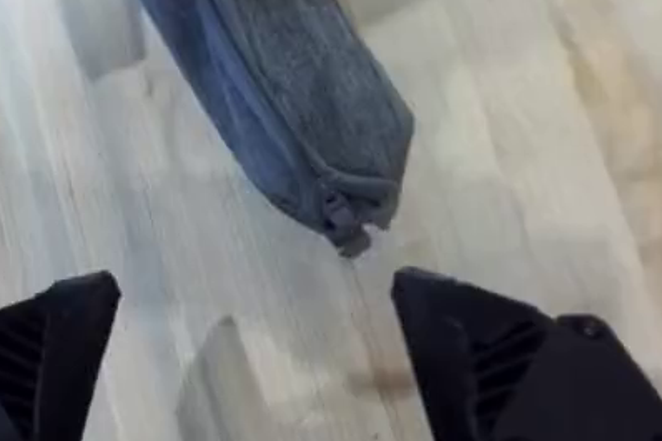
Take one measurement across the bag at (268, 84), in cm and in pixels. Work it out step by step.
Actual size ≈ 7.8 cm
Endpoints: (213, 121), (352, 29)
Size in pixels = √((352 - 213)² + (121 - 29)²) = 167 px
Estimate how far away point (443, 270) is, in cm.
30.8
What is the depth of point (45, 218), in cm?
35.7
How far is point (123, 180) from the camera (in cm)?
34.9
